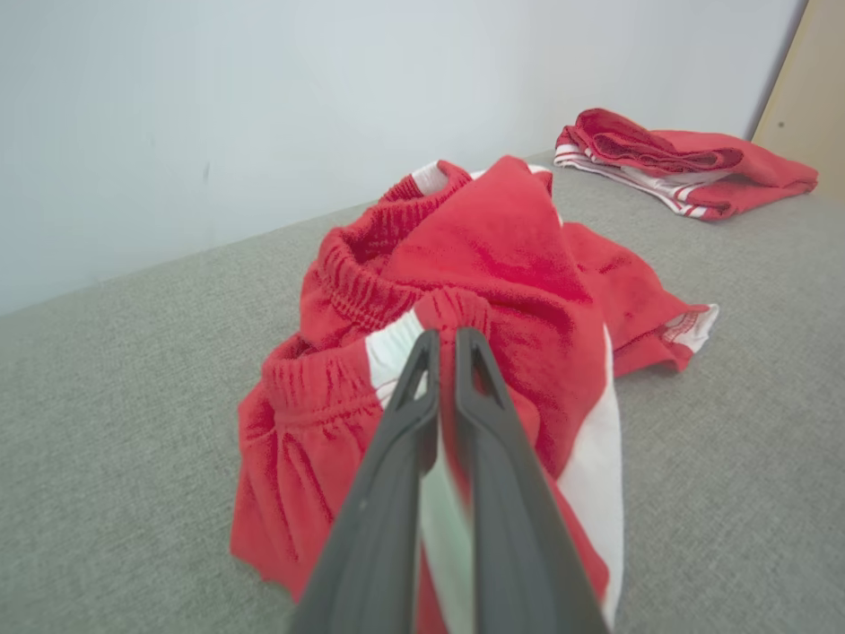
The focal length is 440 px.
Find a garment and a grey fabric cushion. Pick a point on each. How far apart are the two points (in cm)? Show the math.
Garment: at (715, 175), depth: about 33.8 cm
Grey fabric cushion: at (823, 447), depth: about 18.5 cm
Difference in the image plane: about 18.1 cm
Depth difference = 33.8 - 18.5 = 15.3 cm
Straight-line distance = sqrt(difference in the image plane^2 + depth difference^2) = sqrt(18.1^2 + 15.3^2) = 23.7 cm
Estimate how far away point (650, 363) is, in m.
0.20
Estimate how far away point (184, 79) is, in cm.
35.7
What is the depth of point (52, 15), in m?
0.29
